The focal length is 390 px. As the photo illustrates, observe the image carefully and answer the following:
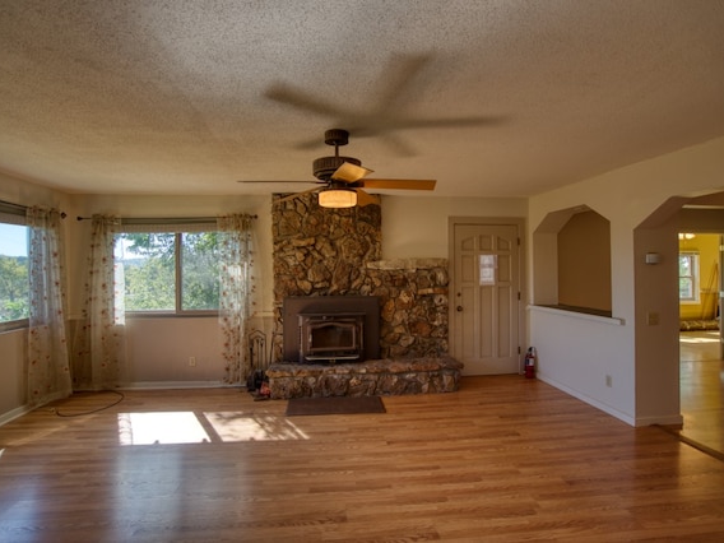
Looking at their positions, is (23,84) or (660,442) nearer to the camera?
(23,84)

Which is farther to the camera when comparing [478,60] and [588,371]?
[588,371]

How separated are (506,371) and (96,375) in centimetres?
535

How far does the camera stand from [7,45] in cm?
166

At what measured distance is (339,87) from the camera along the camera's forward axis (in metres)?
2.06

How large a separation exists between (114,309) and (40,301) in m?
0.77

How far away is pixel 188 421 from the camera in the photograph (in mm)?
3835

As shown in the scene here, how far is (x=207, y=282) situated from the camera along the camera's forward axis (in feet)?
16.7

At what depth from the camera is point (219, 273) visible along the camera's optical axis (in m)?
4.95

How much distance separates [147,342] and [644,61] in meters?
5.46

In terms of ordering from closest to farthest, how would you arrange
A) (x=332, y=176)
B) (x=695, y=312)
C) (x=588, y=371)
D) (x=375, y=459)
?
(x=332, y=176)
(x=375, y=459)
(x=588, y=371)
(x=695, y=312)

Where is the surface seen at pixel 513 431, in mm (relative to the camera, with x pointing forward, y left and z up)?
(3586, -1373, -1457)

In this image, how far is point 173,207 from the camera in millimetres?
5006

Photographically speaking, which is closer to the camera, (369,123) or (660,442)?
(369,123)

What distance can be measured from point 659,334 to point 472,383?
212 cm

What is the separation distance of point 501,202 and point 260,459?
14.4 feet

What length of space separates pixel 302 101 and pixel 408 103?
0.61 meters

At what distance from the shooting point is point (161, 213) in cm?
499

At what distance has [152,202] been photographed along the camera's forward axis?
498 centimetres

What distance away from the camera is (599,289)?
5861mm

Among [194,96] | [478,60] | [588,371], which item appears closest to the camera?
[478,60]

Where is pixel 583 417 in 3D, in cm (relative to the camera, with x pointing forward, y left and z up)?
(392, -219, -145)

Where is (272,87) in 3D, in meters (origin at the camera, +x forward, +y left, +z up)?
(2.06, 0.48, 0.97)
